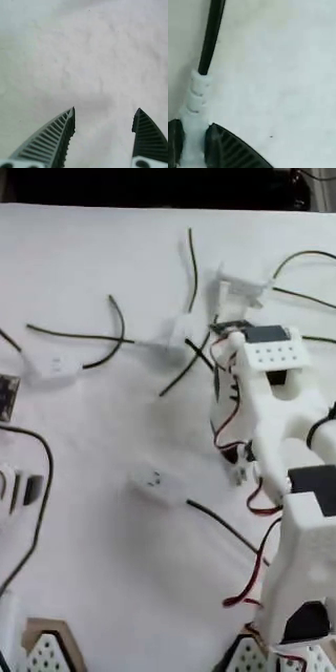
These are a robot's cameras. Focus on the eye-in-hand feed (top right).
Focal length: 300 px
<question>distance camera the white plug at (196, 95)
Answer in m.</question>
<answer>approx. 0.116m</answer>
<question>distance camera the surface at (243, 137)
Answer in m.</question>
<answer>approx. 0.137m</answer>
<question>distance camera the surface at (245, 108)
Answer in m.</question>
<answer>approx. 0.126m</answer>
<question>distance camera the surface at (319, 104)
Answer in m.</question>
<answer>approx. 0.127m</answer>
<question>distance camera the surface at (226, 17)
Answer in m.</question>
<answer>approx. 0.100m</answer>
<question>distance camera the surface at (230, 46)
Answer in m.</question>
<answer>approx. 0.107m</answer>
